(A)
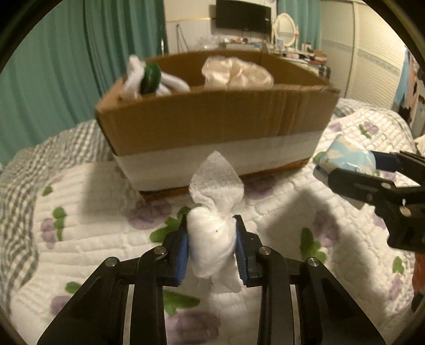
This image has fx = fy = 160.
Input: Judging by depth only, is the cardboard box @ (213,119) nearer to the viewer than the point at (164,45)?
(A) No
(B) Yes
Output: (B)
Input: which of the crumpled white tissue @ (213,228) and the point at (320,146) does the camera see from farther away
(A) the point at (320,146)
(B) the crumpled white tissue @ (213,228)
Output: (A)
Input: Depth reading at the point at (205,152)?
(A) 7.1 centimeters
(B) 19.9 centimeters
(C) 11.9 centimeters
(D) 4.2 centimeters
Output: (C)
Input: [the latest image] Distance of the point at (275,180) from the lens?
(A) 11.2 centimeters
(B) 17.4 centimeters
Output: (B)
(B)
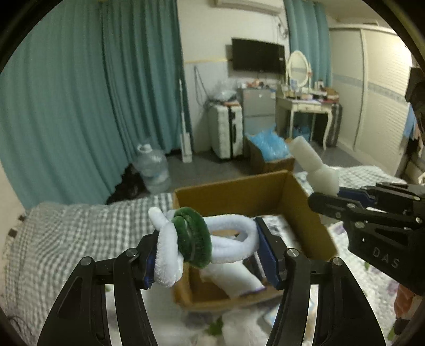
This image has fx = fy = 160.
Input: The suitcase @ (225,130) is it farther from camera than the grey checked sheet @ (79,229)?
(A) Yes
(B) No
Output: (A)
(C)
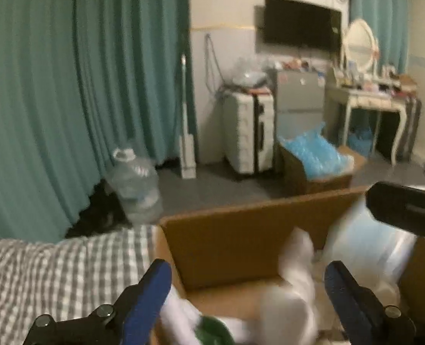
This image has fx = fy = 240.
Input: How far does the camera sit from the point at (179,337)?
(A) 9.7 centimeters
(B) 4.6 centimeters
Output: (A)
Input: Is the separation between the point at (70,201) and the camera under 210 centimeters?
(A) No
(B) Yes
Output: (B)
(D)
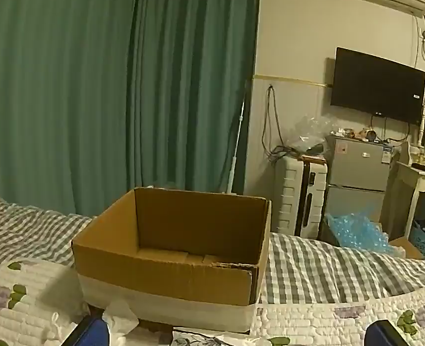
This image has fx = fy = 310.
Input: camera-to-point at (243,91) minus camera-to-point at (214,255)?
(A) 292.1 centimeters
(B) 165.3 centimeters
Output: (B)
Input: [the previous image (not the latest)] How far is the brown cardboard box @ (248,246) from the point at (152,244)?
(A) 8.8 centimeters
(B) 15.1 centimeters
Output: (B)
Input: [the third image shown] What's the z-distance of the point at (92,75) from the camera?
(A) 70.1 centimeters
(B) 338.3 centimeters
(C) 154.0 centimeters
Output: (C)
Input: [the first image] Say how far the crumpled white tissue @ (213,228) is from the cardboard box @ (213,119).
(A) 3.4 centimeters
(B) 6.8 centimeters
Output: (B)
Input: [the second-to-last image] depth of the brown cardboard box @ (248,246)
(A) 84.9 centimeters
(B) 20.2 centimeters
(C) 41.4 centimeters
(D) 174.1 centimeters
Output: (B)
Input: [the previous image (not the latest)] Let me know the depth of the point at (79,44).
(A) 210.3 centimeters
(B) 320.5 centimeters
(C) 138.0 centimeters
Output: (C)
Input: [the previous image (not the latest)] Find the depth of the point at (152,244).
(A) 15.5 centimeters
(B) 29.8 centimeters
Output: (B)
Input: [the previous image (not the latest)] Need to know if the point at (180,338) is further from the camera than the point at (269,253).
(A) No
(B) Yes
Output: (A)
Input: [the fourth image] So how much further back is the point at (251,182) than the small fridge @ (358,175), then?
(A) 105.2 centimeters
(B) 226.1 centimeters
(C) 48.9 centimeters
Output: (C)
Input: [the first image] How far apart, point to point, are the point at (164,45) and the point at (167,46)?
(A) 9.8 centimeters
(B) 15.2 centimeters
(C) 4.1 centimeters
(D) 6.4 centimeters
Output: (C)
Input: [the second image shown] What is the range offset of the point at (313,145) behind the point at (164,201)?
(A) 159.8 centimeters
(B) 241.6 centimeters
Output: (A)
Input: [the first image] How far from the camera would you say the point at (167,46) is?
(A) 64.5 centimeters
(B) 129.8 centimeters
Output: (B)
